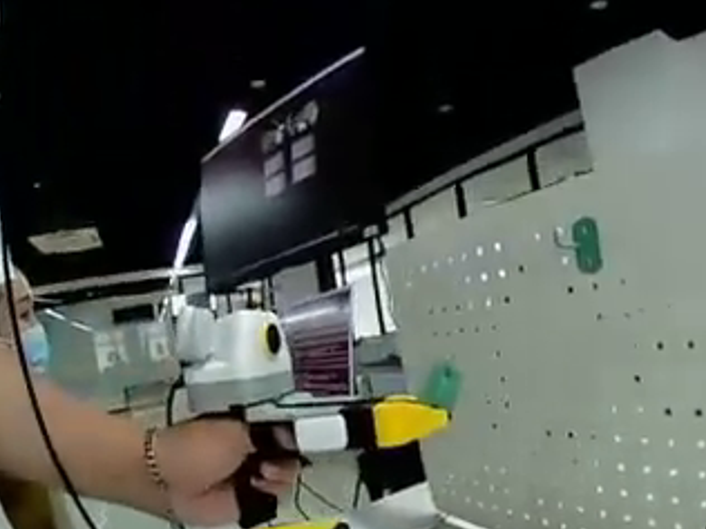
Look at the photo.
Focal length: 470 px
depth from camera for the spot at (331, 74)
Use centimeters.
I'd estimate 85.7 cm.
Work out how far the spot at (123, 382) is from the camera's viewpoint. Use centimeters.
584.0 cm, roughly.
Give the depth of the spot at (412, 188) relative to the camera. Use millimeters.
Maybe 5137 mm.
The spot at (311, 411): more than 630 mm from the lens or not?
no
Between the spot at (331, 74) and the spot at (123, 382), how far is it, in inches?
I'd say 244.0 in.
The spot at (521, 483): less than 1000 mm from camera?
yes
